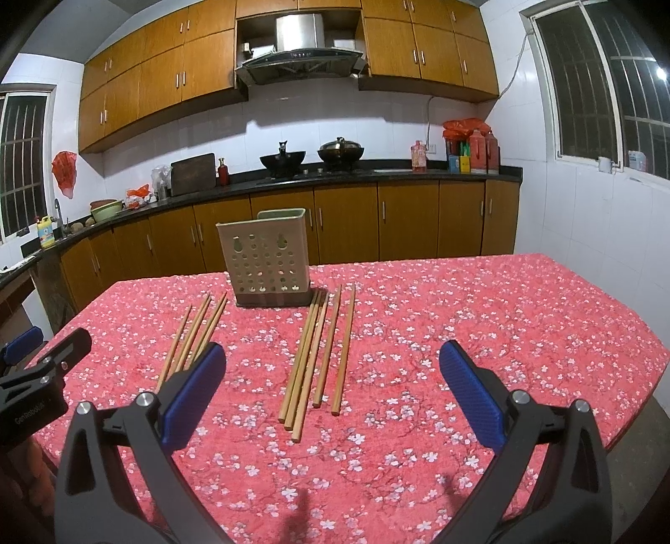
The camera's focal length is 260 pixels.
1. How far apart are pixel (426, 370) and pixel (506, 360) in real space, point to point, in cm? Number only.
10.4
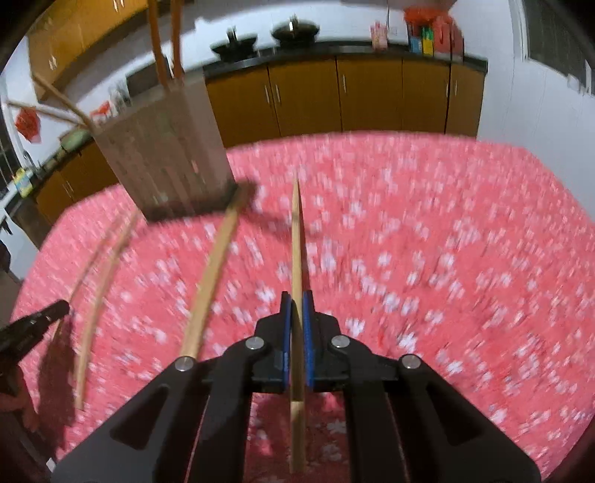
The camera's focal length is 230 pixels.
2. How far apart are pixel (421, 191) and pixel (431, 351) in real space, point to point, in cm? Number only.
17.2
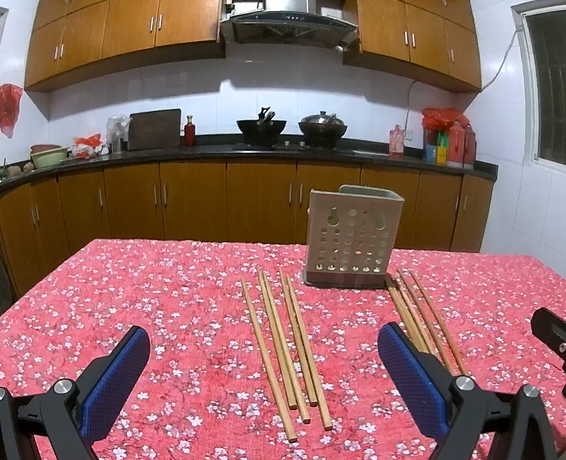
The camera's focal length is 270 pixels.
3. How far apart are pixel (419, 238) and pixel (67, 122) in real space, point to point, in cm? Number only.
289.9
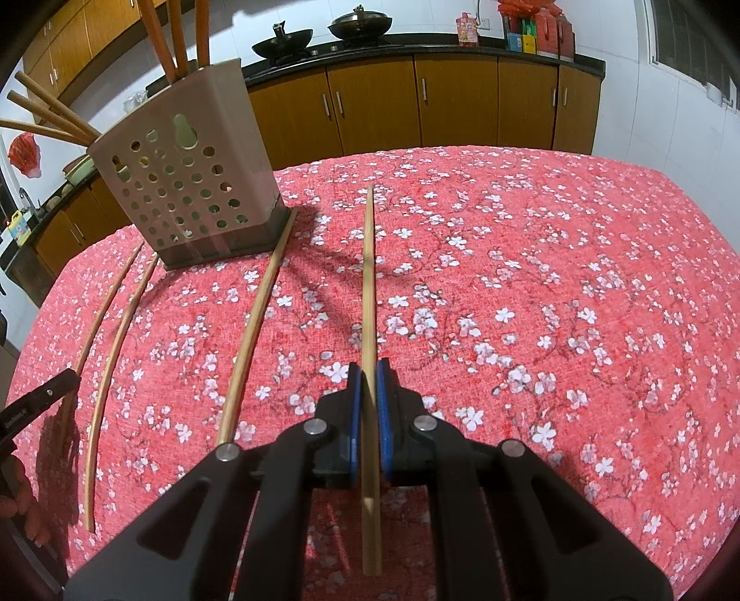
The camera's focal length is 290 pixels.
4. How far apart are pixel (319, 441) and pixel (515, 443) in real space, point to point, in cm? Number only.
5.7
